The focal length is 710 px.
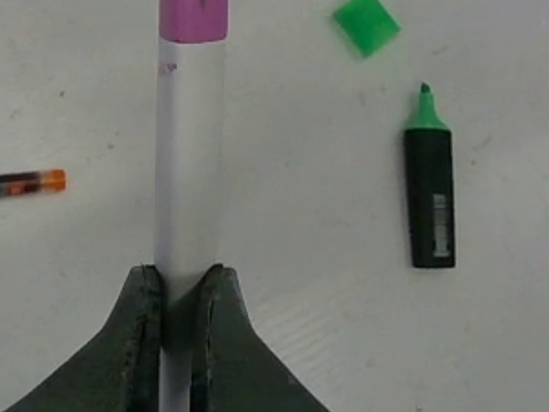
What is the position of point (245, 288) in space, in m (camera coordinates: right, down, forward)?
(-0.014, 0.039, 0.339)

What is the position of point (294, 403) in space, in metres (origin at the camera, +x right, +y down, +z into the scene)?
(0.002, 0.022, 0.083)

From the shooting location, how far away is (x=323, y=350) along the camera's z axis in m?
0.352

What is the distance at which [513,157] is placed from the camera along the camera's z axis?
0.420m

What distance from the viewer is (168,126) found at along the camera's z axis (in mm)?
127

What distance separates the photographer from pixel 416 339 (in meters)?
0.375

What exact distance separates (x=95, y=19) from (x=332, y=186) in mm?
144

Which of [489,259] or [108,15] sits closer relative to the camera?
[108,15]

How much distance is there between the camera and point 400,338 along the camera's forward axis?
0.371 m

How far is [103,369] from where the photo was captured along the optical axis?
9.2cm

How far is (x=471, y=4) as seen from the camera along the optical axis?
16.69 inches

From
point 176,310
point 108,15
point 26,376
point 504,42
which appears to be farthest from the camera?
point 504,42

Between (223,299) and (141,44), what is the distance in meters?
0.237

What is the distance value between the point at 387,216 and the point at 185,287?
258 mm

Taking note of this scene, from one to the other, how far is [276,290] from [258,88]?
0.101 metres

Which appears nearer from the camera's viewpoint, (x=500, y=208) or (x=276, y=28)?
(x=276, y=28)

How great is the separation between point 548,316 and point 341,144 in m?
0.158

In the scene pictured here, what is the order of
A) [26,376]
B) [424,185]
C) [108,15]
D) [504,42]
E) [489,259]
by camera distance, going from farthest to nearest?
[504,42] → [489,259] → [424,185] → [108,15] → [26,376]

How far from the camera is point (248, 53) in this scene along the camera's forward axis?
0.356 metres

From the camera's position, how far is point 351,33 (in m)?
0.381

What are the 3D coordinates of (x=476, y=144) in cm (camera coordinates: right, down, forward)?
(11.5, -3.5, 41.0)

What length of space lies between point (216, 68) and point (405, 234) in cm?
27.0

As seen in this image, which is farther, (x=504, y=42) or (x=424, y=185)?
(x=504, y=42)
